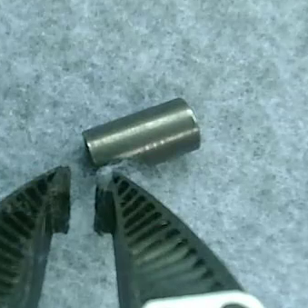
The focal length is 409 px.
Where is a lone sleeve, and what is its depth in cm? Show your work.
Pixel: (143, 133)
Edges: (90, 157), (196, 120)
Apparent size = √((196 - 90)² + (157 - 120)²) = 112 px
Actual size ≈ 3.5 cm
Depth = focal length · actual size / apparent size = 409 · 3.5 / 112 = 12.8 cm
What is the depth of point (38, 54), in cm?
14.0
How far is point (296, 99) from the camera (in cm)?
14.4
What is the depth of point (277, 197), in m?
0.139
